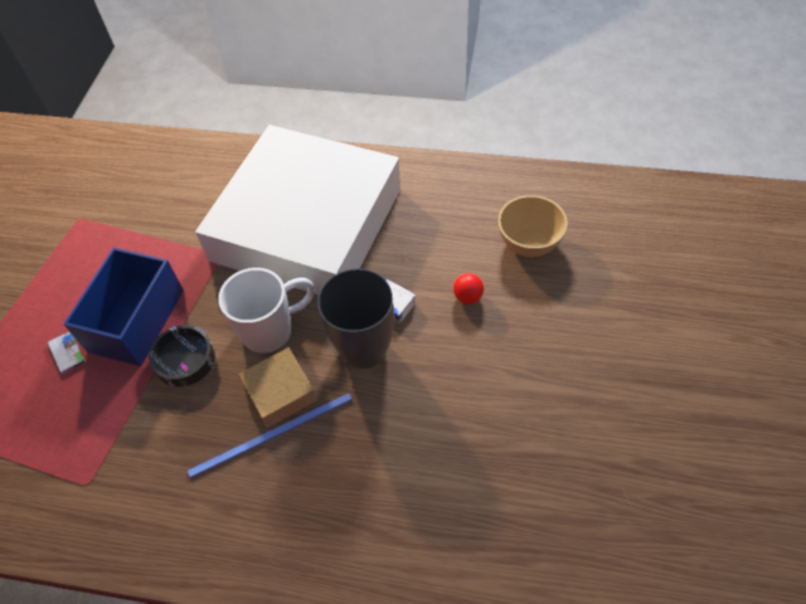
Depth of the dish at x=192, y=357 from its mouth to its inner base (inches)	0.8in
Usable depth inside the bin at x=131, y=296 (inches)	2.8in
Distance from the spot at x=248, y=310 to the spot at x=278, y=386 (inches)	5.5in
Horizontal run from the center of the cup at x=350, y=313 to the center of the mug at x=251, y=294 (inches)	5.6in
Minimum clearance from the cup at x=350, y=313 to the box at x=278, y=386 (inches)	2.0in
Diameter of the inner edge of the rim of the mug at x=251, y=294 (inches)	3.1in
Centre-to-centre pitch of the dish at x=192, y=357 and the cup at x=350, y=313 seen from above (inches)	9.6in
